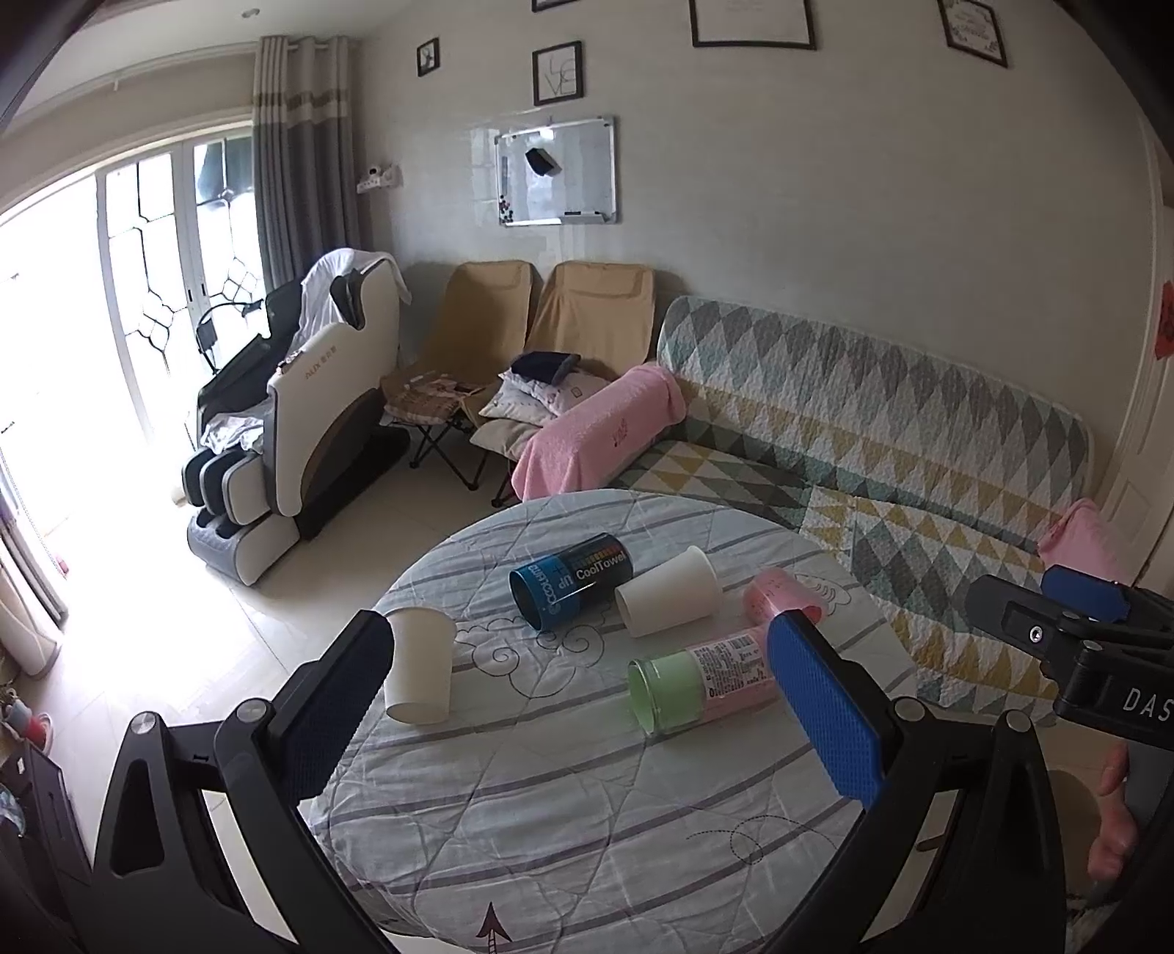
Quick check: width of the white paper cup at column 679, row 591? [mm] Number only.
59
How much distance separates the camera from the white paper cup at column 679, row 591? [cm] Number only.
40
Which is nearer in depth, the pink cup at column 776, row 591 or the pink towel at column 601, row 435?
pink cup
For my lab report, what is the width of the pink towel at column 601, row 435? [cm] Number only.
21
